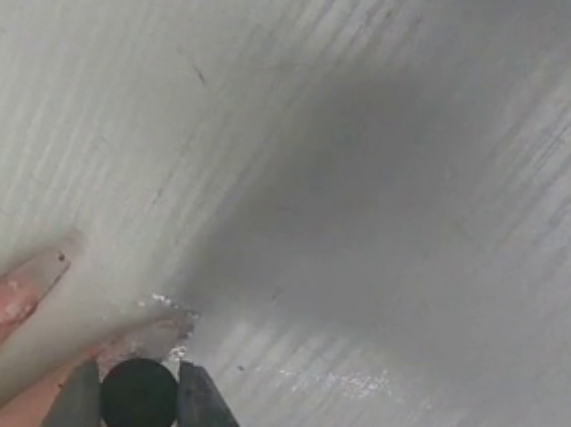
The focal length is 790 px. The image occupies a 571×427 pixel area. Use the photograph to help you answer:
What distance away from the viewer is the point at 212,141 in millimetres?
165

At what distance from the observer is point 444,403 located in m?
0.172

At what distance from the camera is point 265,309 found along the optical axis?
173 mm

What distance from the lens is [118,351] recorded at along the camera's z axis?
17.8 cm

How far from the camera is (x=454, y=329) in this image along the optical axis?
0.167m

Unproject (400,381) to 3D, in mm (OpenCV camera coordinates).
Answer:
(24, 36, 173)

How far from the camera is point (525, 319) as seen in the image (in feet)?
0.540

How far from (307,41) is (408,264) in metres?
0.049

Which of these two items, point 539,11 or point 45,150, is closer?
point 539,11

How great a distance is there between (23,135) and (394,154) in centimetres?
8.0

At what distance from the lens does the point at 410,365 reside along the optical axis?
171 mm

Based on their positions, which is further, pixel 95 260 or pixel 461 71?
pixel 95 260

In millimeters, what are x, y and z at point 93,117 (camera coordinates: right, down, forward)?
(-41, -21, 168)

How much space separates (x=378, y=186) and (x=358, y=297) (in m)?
0.024

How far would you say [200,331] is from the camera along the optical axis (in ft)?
0.583

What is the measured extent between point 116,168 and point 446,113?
6.8 centimetres

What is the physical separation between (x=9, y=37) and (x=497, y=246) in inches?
4.32

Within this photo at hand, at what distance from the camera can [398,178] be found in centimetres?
16.1

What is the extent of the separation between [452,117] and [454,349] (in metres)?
0.048

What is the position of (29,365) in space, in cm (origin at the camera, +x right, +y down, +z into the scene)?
(-6.4, 3.8, 18.7)
